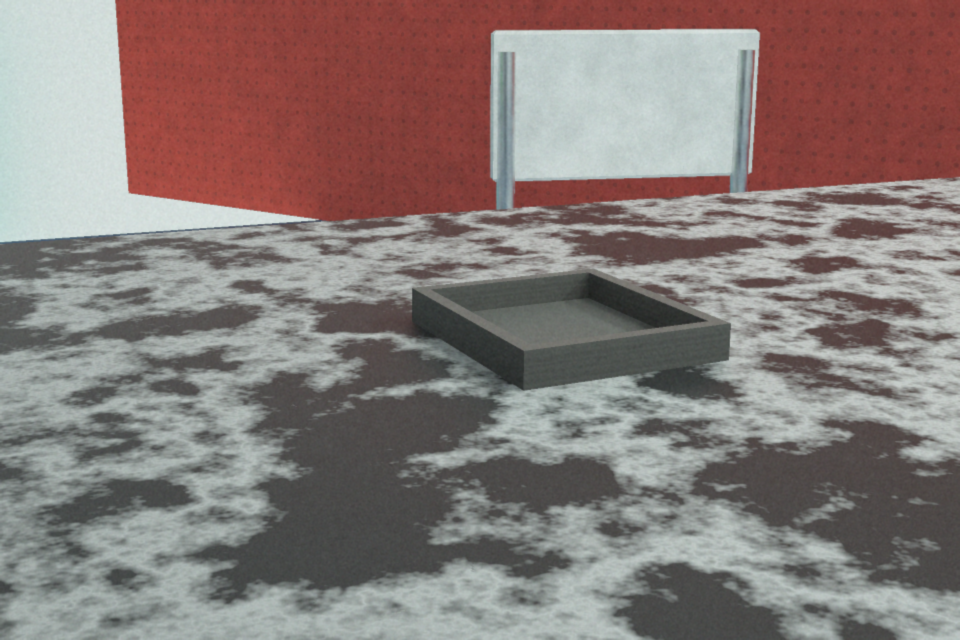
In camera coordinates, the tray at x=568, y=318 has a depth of 52.6cm.
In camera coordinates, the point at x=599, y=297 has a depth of 55.0cm.
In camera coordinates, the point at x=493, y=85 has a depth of 191.9cm.
